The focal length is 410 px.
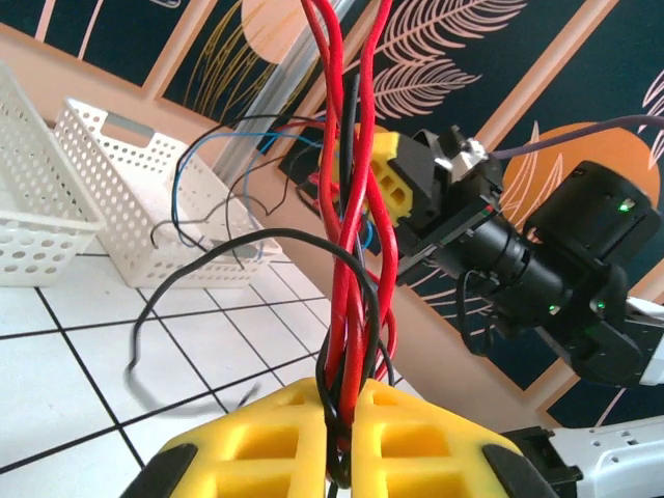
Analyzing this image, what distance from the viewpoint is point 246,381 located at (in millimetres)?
439

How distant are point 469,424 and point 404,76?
82.8cm

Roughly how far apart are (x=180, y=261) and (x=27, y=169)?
18.1cm

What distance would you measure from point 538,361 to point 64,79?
2.840ft

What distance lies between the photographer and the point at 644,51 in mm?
634

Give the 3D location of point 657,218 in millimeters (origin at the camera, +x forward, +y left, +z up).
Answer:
(283, -228, 23)

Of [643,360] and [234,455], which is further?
[643,360]

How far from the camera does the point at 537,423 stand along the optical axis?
67.7cm

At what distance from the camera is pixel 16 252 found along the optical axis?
319 mm

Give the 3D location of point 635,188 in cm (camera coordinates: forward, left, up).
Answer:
(27.0, -20.3, 4.2)

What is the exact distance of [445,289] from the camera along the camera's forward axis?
75.3 centimetres

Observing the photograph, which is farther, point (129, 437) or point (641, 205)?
point (129, 437)

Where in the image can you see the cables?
(351, 311)

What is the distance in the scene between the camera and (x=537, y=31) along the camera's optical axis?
0.696 m

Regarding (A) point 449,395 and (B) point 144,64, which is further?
(A) point 449,395

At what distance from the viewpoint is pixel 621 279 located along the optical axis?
0.971 ft

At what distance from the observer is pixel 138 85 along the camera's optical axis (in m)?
0.688

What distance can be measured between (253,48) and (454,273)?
699 mm
